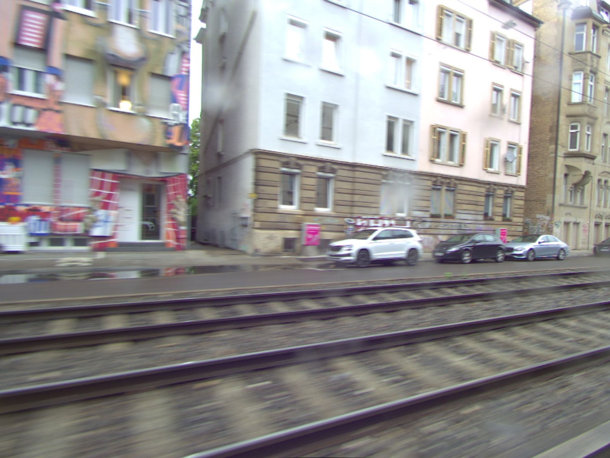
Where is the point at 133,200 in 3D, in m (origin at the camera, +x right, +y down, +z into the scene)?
(-7.64, -1.24, 17.31)

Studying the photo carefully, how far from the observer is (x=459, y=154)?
22008mm

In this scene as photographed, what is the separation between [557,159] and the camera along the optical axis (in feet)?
89.0

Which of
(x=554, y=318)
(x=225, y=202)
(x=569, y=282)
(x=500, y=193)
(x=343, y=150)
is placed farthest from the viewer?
(x=500, y=193)

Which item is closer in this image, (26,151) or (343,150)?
(26,151)

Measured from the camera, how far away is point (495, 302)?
7324 millimetres

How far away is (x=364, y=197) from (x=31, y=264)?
13.7 m

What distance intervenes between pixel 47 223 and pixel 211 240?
9.52 m

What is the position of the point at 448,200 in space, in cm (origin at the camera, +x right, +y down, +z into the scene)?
(876, -165, 2238)

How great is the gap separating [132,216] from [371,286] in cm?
1294

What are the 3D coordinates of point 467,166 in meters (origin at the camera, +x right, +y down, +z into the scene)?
(9.97, -3.70, 22.46)

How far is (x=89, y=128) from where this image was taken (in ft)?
48.6

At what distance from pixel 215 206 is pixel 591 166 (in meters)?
29.6

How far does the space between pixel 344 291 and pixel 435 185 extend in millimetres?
15788

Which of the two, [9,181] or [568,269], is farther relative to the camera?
[9,181]

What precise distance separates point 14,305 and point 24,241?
10.7 m

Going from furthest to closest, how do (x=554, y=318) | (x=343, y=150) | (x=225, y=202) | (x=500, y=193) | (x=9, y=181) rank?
(x=500, y=193)
(x=225, y=202)
(x=343, y=150)
(x=9, y=181)
(x=554, y=318)

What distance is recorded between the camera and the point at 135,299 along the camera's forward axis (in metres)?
6.97

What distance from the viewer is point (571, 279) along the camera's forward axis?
35.7 feet

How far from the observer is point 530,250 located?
19534mm

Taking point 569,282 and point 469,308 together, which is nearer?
point 469,308

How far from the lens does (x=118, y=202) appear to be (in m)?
17.0

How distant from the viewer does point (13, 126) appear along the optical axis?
1382cm
